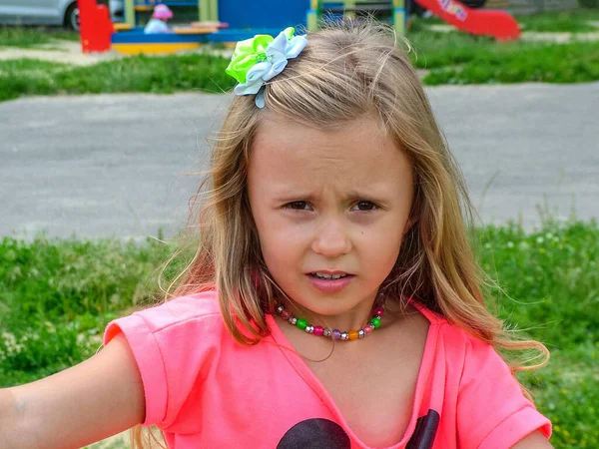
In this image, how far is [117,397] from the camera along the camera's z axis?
1628 millimetres

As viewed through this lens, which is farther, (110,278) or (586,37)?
(586,37)

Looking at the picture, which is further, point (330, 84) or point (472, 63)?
point (472, 63)

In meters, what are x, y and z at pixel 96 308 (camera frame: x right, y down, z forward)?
(-0.70, 0.29, 3.45)

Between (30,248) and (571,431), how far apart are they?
2168 mm

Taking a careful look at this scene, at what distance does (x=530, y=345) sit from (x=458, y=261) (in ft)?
0.79

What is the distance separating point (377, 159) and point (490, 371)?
0.48 meters

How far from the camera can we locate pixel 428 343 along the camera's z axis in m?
1.92

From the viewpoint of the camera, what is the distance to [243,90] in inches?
71.7

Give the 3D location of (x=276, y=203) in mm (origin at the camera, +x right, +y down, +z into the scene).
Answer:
(-40, -37, 1724)

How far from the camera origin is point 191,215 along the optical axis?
2.12 meters

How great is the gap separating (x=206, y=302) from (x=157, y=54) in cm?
837

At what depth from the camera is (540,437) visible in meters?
1.85

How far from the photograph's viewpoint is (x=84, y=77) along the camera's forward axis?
812cm

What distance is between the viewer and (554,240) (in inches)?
150

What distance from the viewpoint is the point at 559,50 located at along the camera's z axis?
8.77 metres

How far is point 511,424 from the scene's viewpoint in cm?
183

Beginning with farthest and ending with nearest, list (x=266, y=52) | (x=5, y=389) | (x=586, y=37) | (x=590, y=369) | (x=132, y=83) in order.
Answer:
1. (x=586, y=37)
2. (x=132, y=83)
3. (x=590, y=369)
4. (x=266, y=52)
5. (x=5, y=389)

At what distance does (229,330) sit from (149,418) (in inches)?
8.0

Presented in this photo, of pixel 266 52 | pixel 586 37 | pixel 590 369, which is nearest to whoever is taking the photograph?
pixel 266 52

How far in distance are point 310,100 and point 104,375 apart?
0.57 meters

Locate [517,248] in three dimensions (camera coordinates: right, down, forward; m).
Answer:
(0.81, 0.09, 3.74)
